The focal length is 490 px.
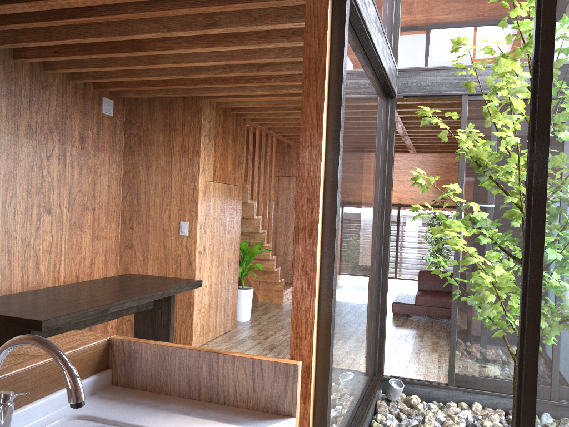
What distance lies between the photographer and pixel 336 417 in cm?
260

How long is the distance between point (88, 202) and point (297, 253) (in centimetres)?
291

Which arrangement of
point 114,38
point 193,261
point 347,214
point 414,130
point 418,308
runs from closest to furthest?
1. point 347,214
2. point 114,38
3. point 193,261
4. point 414,130
5. point 418,308

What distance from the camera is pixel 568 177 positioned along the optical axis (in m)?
1.76

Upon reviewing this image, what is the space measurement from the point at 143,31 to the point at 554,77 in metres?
2.17

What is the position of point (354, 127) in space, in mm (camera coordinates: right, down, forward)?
(337, -485, 2694)

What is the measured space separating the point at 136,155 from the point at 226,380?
377cm

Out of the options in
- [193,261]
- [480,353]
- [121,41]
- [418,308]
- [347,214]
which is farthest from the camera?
[418,308]

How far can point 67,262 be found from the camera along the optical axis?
13.4 feet

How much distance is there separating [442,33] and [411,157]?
5012mm

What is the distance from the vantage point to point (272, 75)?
3798 mm

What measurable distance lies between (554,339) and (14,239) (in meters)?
3.48

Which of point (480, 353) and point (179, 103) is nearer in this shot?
point (480, 353)

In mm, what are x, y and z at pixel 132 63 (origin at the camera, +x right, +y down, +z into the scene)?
(-1144, -1095, 3521)

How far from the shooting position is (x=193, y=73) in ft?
12.1

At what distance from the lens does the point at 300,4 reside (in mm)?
2564

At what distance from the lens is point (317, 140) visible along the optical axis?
2.01 metres

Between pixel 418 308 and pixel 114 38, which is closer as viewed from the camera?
pixel 114 38

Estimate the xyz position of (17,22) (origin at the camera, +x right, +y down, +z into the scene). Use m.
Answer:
(-1.55, -1.09, 2.77)

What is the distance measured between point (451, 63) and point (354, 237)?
188 centimetres

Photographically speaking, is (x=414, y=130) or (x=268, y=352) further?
(x=414, y=130)

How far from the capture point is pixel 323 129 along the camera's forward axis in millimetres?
2006

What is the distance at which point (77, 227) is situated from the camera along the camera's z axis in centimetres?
418
